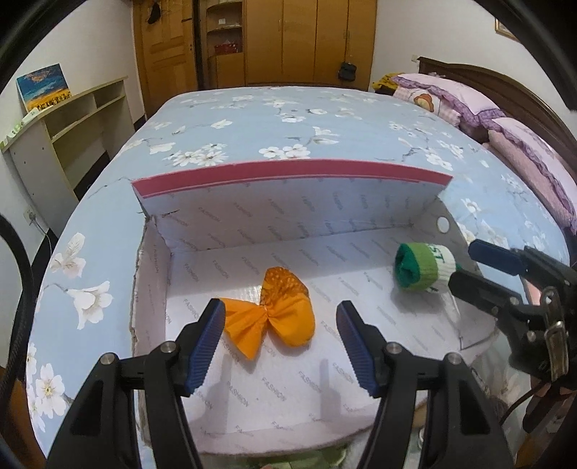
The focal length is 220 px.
Of the spot at (x=123, y=92) and the spot at (x=439, y=328), the one farther from the camera is the spot at (x=123, y=92).
Measured from the camera, the spot at (x=340, y=166) is 15 cm away.
The camera sees the spot at (x=451, y=277) at a depth of 11 cm.
The z-distance from the camera to the spot at (x=166, y=312) is 16 cm.
In this image, the depth of the spot at (x=159, y=236) is roughly 17 cm.
A straight line from the spot at (x=451, y=277) to the spot at (x=439, y=328) would be 9 cm long.
The camera is separated from the spot at (x=396, y=224) by 23 cm.
